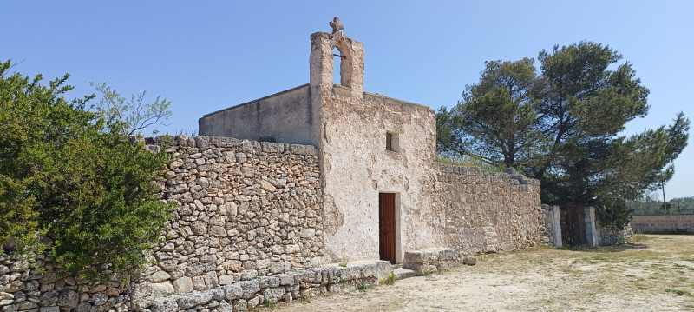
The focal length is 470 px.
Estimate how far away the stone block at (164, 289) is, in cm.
667.2
